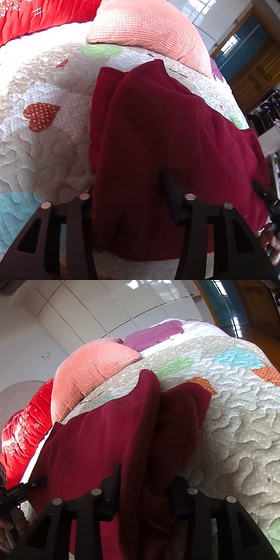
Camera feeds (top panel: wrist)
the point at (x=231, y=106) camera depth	40 cm
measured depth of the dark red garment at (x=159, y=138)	12 cm
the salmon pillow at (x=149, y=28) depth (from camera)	22 cm
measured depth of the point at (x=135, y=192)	10 cm
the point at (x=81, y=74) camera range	17 cm
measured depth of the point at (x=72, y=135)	12 cm
